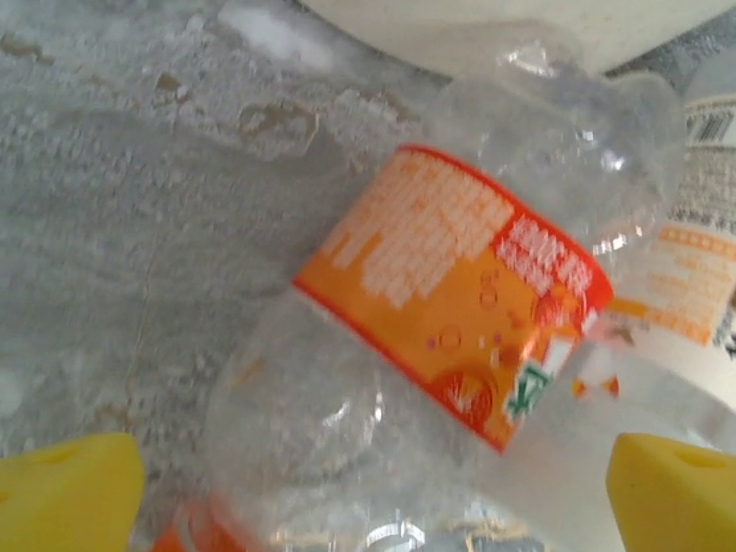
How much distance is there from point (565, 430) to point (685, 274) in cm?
4.5

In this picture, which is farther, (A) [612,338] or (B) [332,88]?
(B) [332,88]

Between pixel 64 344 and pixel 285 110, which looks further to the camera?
pixel 285 110

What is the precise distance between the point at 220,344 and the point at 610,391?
93mm

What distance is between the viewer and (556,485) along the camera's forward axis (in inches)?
4.49

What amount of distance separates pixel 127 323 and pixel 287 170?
5.7cm

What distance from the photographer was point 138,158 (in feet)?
0.43

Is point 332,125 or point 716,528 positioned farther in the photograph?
point 332,125

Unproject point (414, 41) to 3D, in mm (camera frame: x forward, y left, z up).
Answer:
(140, -13, 64)

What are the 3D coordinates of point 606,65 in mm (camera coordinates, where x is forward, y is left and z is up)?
(146, -68, 60)

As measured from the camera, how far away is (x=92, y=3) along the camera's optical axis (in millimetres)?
130

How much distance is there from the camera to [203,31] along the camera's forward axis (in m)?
0.14

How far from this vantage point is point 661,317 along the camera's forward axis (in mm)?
114

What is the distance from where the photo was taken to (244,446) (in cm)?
10.4

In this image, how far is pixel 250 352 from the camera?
0.371 feet

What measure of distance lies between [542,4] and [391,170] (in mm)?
50

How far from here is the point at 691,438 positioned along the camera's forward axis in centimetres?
11.1

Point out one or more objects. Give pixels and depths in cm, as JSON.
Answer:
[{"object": "bottle", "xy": [453, 294], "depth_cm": 9.8}]
